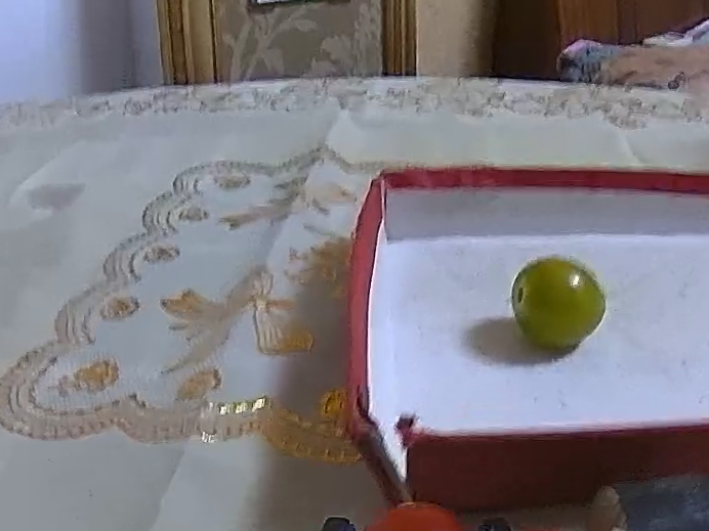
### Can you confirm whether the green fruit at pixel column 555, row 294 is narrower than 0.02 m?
No.

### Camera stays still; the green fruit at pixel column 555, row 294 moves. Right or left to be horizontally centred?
left

